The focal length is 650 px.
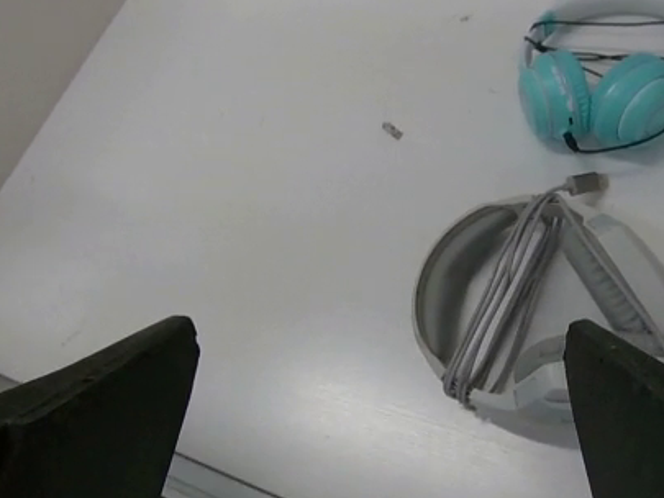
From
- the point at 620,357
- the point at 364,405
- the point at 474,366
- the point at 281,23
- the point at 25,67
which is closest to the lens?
the point at 620,357

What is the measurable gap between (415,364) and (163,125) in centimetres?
48.5

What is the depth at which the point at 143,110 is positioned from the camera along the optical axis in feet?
2.90

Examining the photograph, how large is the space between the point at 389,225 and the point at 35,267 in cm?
45.8

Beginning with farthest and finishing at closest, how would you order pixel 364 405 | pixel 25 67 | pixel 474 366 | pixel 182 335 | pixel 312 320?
pixel 25 67 > pixel 312 320 > pixel 364 405 > pixel 474 366 > pixel 182 335

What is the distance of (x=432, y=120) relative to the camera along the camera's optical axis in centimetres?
68.4

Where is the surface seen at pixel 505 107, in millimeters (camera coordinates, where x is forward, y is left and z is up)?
(653, -181, 147)

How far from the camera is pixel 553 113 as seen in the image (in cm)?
55.9

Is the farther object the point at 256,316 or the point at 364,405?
the point at 256,316

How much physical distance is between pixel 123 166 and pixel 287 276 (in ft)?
1.02

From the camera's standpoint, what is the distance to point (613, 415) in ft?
0.36

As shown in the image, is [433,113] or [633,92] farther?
[433,113]

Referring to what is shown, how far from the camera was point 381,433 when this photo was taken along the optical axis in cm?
55.2

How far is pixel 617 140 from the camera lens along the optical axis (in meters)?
0.54

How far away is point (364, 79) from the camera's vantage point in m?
0.75

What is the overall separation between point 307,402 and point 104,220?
0.38 metres

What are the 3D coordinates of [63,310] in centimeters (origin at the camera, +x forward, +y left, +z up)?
(77.3, 30.6, -7.1)

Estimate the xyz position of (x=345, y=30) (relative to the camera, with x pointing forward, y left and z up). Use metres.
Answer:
(0.801, -0.017, 0.272)

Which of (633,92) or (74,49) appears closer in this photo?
(633,92)

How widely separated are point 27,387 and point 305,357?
0.52 meters

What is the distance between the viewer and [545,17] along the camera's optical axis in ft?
2.10

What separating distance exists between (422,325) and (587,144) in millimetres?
225

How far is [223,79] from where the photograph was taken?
2.787 ft
